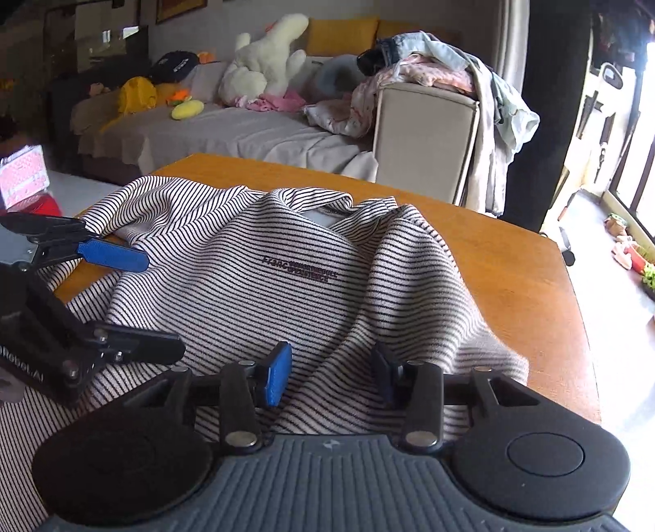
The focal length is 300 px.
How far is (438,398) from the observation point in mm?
70

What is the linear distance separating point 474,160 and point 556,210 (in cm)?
90.8

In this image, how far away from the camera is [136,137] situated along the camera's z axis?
1.161 m

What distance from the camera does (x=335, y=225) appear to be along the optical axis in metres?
0.254

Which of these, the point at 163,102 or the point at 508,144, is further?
the point at 163,102

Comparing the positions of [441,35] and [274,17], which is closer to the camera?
[441,35]

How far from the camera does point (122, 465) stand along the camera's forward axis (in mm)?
40

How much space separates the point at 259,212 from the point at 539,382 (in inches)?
10.06

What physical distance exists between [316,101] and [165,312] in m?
1.288

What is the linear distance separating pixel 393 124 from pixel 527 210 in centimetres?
76.0

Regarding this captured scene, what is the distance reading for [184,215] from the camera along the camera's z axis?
0.250 m

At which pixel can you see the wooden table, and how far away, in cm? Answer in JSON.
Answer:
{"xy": [512, 262], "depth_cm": 27.2}

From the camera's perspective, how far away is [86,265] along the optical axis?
0.739 feet

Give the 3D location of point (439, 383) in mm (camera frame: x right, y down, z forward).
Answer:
(31, 30, 79)

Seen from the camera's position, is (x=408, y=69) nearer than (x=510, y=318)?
No

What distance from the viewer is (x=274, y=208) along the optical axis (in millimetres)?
244

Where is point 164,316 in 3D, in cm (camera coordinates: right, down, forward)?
(-10.9, 2.6, 18.0)

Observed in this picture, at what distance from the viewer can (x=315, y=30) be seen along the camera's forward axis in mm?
1195
